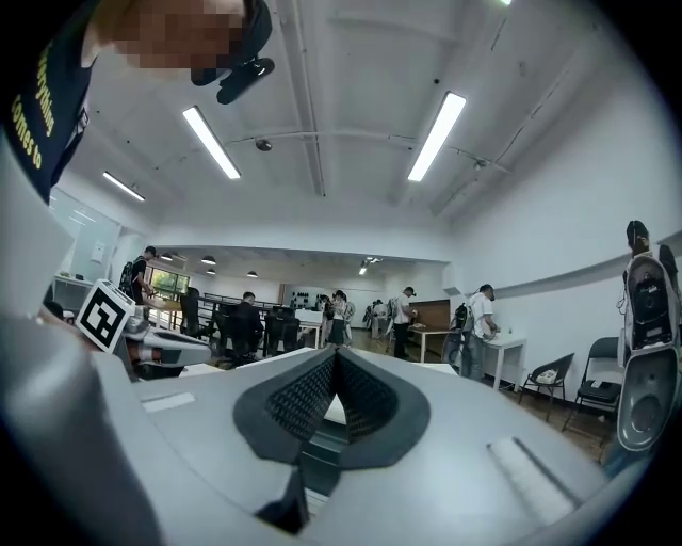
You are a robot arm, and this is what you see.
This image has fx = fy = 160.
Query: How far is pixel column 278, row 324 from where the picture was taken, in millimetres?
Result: 2114 mm
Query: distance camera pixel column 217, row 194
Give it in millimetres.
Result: 3197 mm
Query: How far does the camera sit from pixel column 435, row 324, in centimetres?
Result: 349.1 cm
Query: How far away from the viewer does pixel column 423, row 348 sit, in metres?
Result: 2.953 m
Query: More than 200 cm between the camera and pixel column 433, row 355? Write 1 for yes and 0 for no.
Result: 1
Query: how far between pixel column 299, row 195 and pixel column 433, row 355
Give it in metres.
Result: 4.792 m
